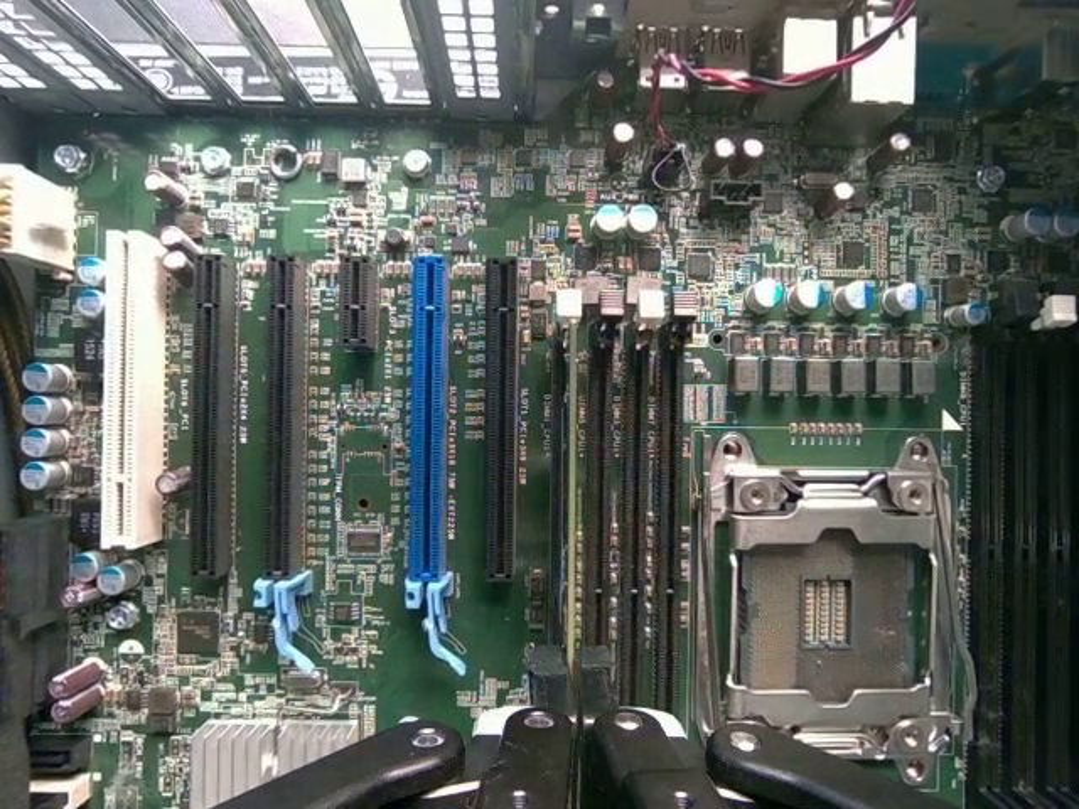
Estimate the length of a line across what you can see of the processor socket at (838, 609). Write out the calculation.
Actual span ≈ 6.5 cm
Edges: (730, 607), (946, 611)
Span in the image = √((946 − 730)² + (611 − 607)²) = 216 px
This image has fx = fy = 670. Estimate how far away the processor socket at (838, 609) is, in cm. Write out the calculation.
Depth = focal length × actual span / span in the image = 670 × 6.5 / 216 = 20.2 cm
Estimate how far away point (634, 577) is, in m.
0.193
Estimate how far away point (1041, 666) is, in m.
0.195
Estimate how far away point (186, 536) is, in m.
0.192
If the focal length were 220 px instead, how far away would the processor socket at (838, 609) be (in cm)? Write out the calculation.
Depth = focal length × actual span / span in the image = 220 × 6.5 / 216 = 6.6 cm
